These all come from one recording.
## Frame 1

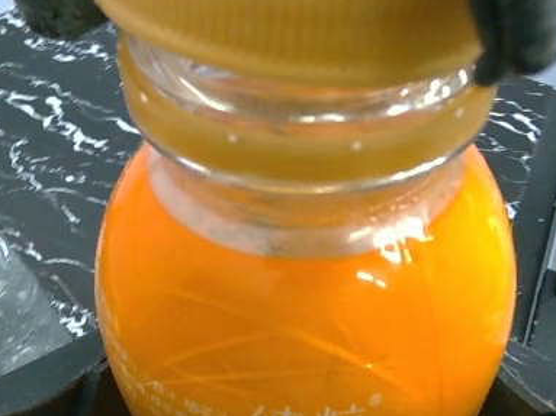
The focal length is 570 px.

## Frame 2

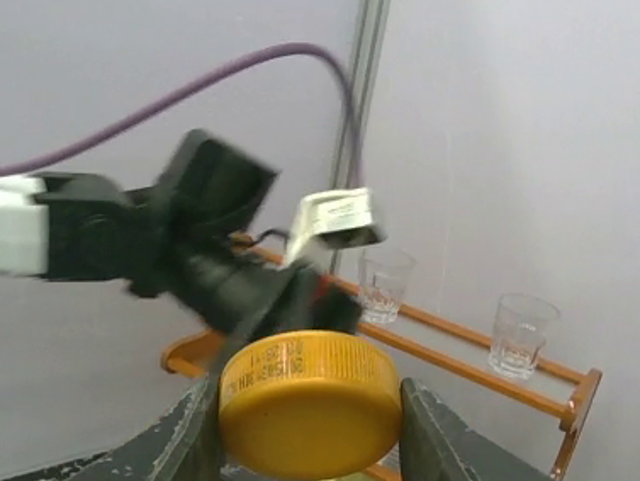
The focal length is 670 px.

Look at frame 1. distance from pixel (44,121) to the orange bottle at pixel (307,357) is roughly 643 millimetres
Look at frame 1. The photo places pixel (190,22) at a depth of 45 millimetres.
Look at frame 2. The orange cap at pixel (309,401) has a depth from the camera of 123 millimetres.
